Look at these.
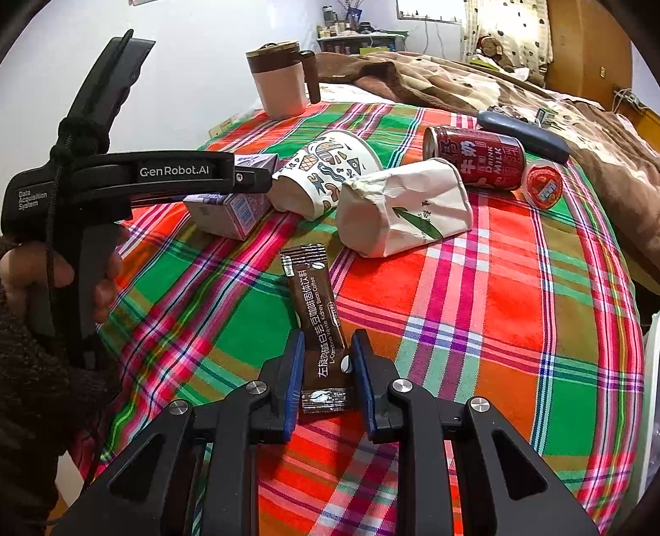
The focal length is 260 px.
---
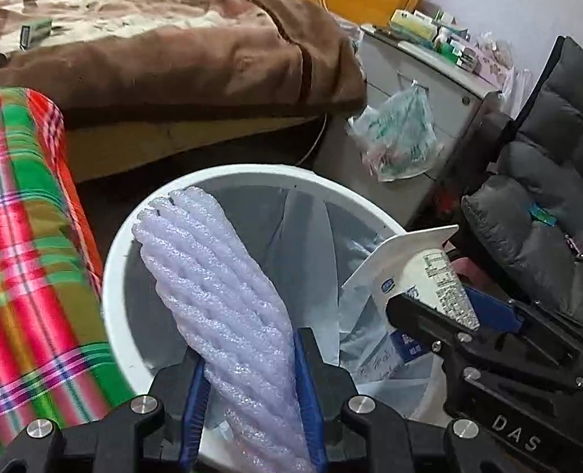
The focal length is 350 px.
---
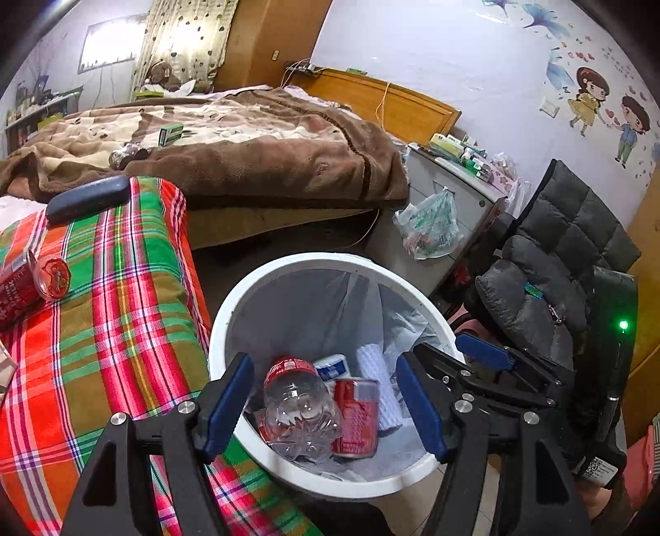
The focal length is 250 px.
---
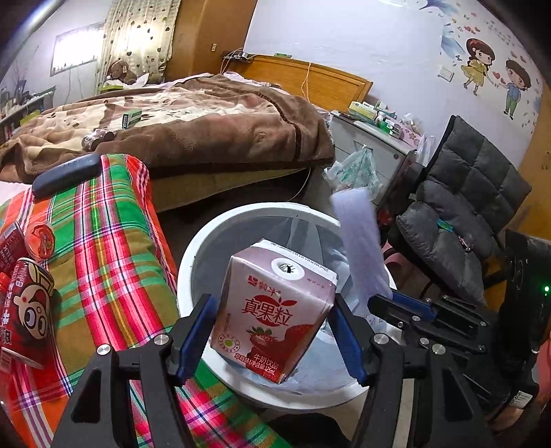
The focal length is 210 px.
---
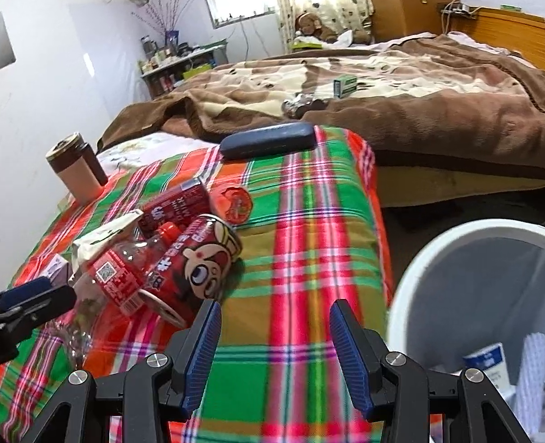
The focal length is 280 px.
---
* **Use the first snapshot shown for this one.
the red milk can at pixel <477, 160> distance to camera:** 16 centimetres
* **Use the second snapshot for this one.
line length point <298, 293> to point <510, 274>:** 40 centimetres
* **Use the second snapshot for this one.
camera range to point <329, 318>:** 34 centimetres
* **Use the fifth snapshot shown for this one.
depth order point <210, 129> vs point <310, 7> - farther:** point <310, 7>
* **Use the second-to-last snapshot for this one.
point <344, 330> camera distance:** 9 centimetres
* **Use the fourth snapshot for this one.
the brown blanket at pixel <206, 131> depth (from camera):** 56 centimetres
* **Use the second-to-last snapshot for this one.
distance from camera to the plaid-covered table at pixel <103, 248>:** 16 centimetres
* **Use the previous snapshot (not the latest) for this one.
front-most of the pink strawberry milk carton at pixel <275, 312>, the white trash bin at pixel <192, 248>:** the pink strawberry milk carton
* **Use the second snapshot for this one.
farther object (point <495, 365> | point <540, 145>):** point <540, 145>
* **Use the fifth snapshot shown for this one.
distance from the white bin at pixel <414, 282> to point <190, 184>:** 23 centimetres
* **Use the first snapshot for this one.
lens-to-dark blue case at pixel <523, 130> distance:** 23 centimetres
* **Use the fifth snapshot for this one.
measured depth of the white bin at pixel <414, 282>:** 18 centimetres
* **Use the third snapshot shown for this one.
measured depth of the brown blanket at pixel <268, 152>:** 59 centimetres
